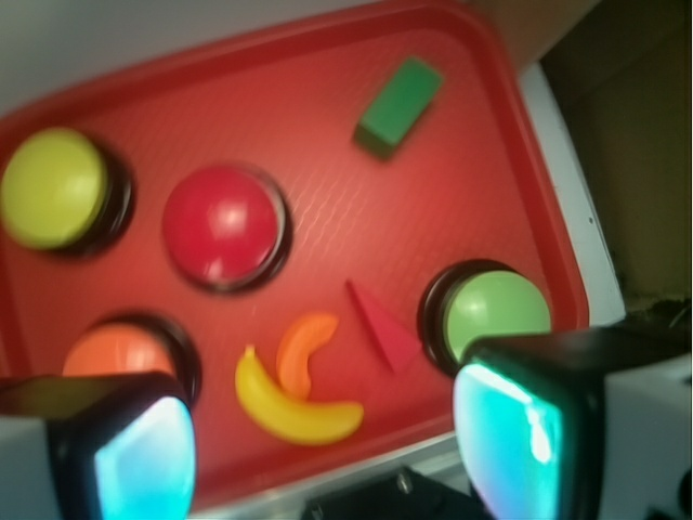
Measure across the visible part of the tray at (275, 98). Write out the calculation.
Physical span: about 30.3 cm
Edge pixels: (203, 46), (335, 467)
Apparent span = sqrt((335 - 203)^2 + (467 - 46)^2) = 441 px
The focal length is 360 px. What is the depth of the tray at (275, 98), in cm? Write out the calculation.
Distance from the camera = focal length * physical span / apparent span = 360 * 30.3 / 441 = 24.7 cm
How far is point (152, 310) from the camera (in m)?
0.238
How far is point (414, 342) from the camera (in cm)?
21.8
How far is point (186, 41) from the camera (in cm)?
25.3
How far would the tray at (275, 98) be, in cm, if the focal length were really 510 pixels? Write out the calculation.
Distance from the camera = focal length * physical span / apparent span = 510 * 30.3 / 441 = 35.0 cm
